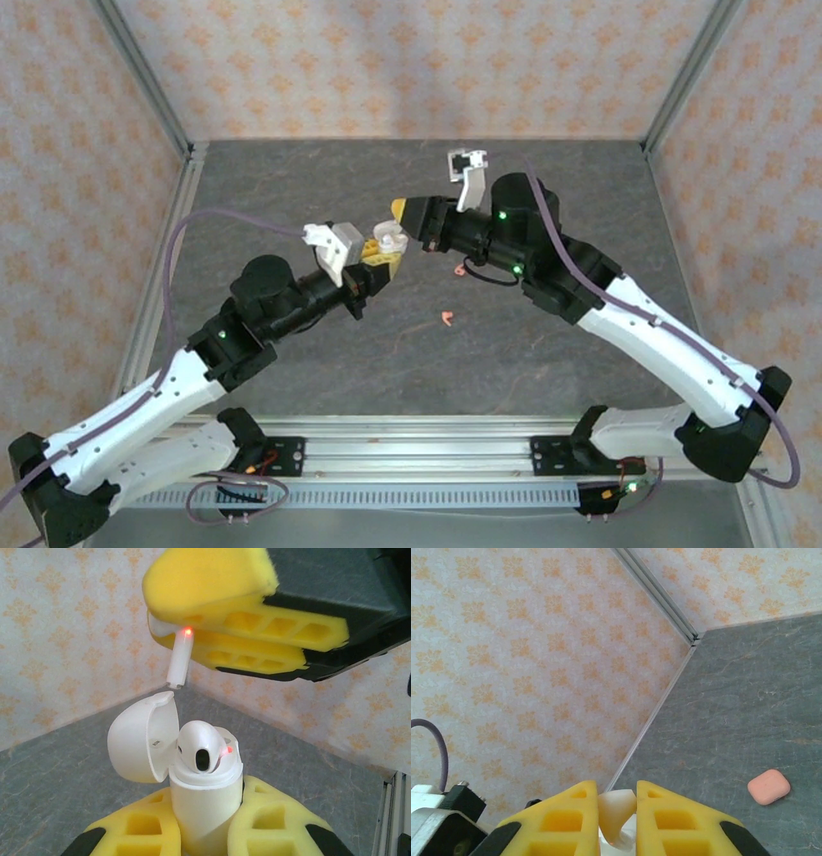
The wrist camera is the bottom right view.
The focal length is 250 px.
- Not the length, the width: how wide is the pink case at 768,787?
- about 6.0 cm
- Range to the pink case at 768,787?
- about 40.6 cm
